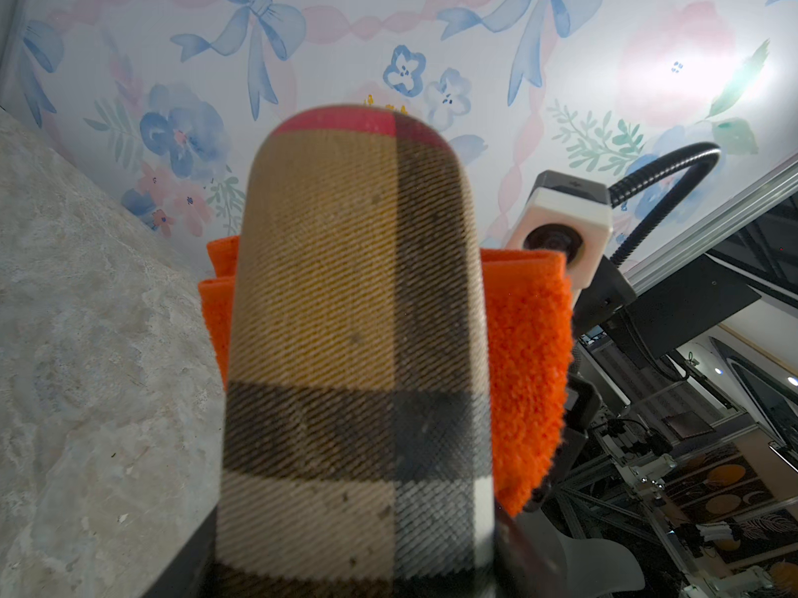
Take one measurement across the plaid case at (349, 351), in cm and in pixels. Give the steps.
Actual size ≈ 5.4 cm
Edges: (230, 351), (486, 351)
Size in pixels = 486 - 230 = 256 px
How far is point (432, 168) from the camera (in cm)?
7.8
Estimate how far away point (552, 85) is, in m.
0.496
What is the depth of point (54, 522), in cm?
28.9
